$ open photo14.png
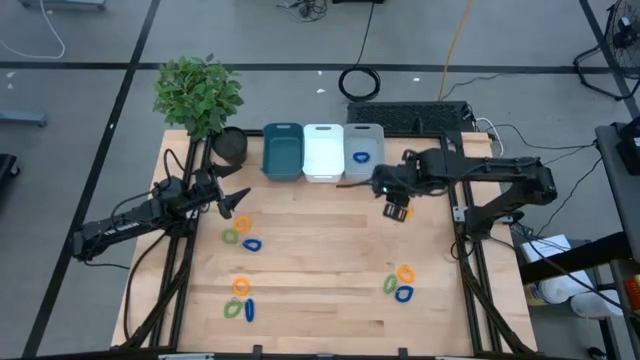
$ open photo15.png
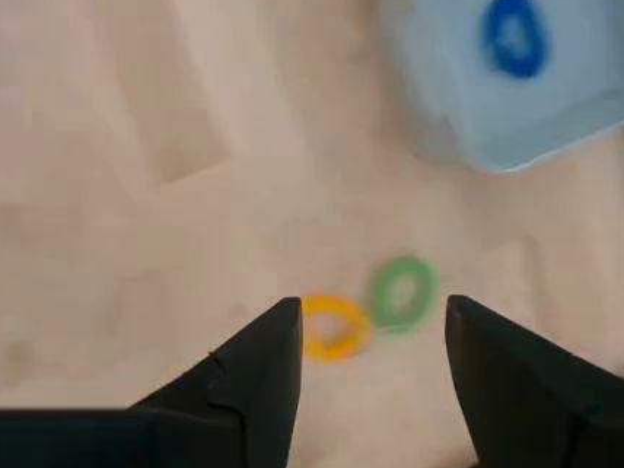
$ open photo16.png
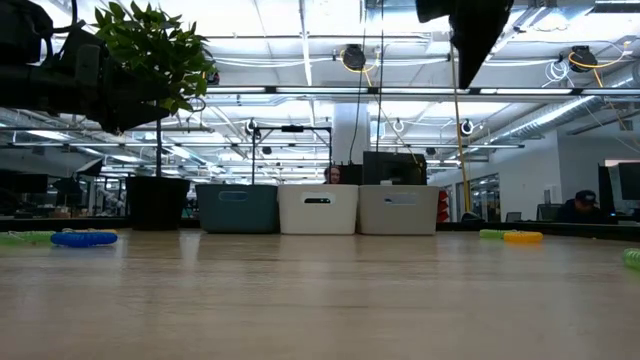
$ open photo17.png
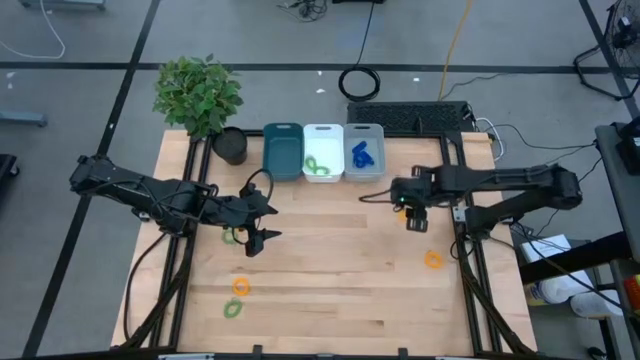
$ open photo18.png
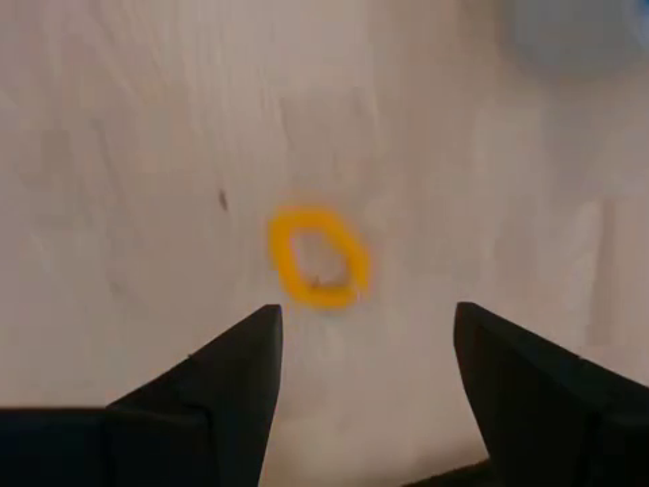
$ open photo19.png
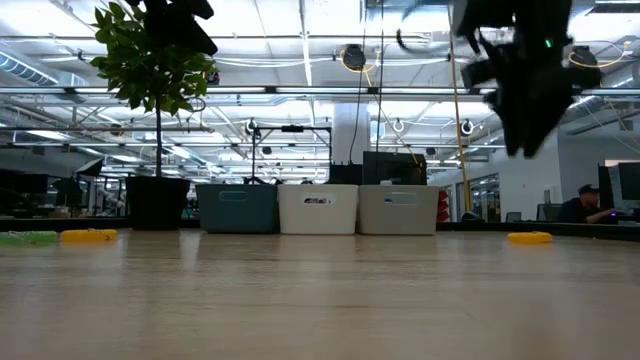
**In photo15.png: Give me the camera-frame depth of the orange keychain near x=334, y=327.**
Looks like 32cm.

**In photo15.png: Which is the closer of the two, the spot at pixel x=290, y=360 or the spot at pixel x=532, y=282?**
The spot at pixel x=290, y=360 is closer.

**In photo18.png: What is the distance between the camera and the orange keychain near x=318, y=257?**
Depth: 22cm.

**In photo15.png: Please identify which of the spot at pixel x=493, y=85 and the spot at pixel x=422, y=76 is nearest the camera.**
The closer one is the spot at pixel x=422, y=76.

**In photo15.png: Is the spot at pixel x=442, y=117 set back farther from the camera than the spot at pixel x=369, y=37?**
no

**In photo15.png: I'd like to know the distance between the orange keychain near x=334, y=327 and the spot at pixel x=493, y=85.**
Approximately 20cm.

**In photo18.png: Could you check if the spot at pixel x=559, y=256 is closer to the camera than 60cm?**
yes

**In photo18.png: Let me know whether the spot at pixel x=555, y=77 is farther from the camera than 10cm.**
yes

